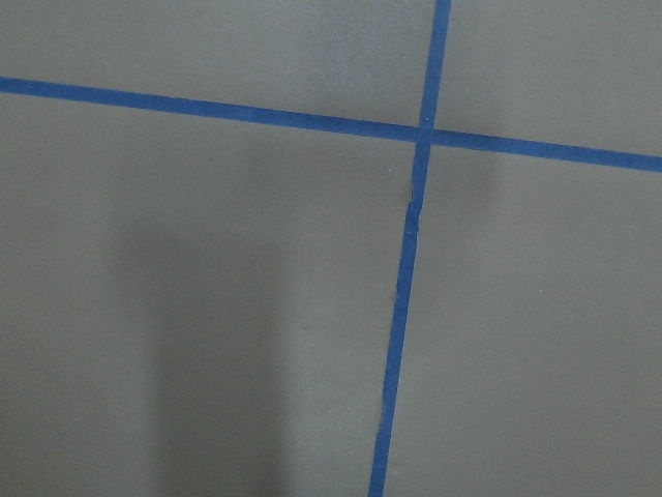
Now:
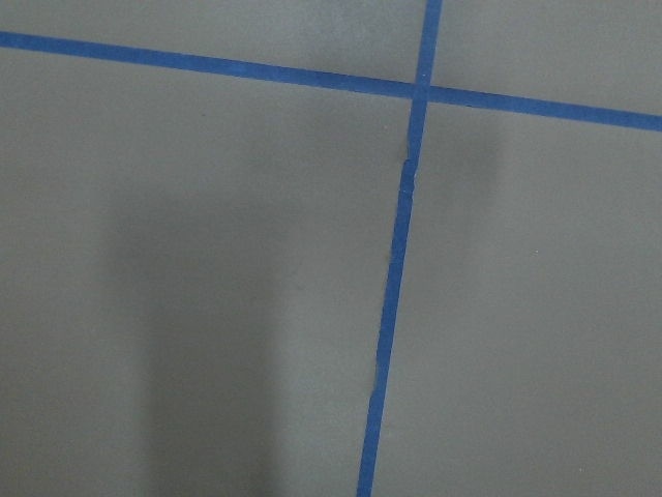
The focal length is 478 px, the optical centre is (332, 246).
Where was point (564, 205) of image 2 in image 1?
[566, 245]
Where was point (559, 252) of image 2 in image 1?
[562, 291]
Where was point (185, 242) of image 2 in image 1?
[194, 283]
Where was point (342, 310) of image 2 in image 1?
[349, 349]
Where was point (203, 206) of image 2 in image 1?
[211, 248]
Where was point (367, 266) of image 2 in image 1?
[373, 306]
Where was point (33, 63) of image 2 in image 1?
[45, 109]
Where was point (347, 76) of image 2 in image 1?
[352, 120]
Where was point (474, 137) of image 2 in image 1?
[477, 179]
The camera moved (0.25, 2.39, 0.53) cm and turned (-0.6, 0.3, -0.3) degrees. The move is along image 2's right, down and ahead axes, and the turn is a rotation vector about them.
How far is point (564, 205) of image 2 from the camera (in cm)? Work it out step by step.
Same point in image 1: (566, 245)
Lens distortion: small
Without the rotation = (566, 245) rotated by (0.6, -0.3, 0.3) degrees = (563, 241)
Parallax in y = 241 - 205 = 36 px
Pixels from centre = 241 - 246 = -5 px
Depth = (focal length * move down - pixels from centre * move ahead) / parallax = (478 * 2.39 - (-5) * 0.53) / 36 = (1142.42 - (-2.65)) / 36 = 1145.07 / 36 = 31.8 cm
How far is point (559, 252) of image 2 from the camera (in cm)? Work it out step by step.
Same point in image 1: (562, 291)
Lens distortion: small
Without the rotation = (562, 291) rotated by (0.6, -0.3, 0.3) degrees = (558, 287)
Parallax in y = 287 - 252 = 35 px
Pixels from centre = 287 - 246 = 41 px
Depth = (focal length * move down - pixels from centre * move ahead) / parallax = (478 * 2.39 - 41 * 0.53) / 35 = (1142.42 - 21.73) / 35 = 1120.69 / 35 = 32.0 cm
